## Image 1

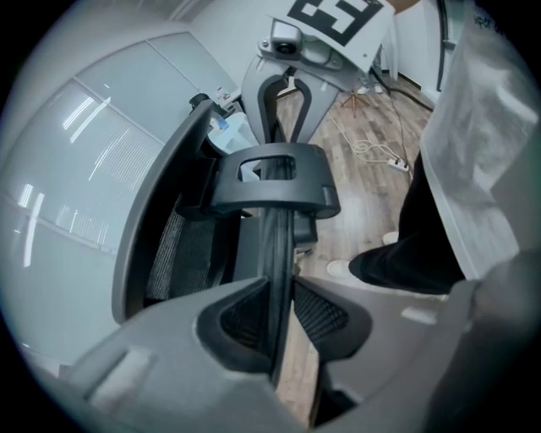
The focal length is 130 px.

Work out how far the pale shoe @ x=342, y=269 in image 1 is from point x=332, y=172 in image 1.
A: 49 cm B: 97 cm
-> B
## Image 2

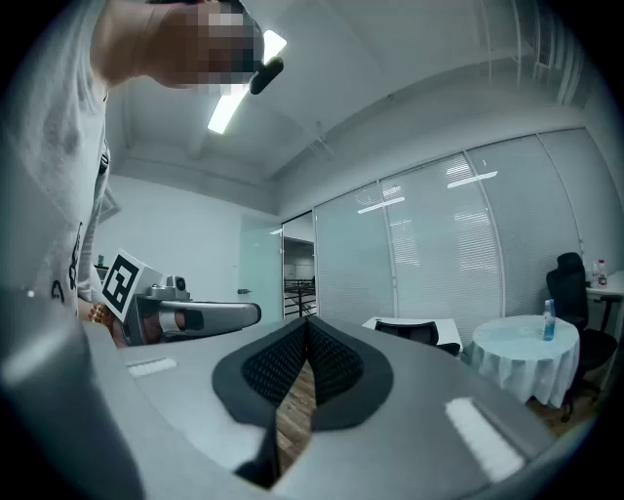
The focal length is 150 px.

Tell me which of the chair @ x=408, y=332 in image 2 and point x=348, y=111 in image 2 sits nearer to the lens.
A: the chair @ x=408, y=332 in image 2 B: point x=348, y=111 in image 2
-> A
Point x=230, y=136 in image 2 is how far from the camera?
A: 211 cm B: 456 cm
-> A
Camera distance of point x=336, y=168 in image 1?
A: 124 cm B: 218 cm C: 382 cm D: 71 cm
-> A
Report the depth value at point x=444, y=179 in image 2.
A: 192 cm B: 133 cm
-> B
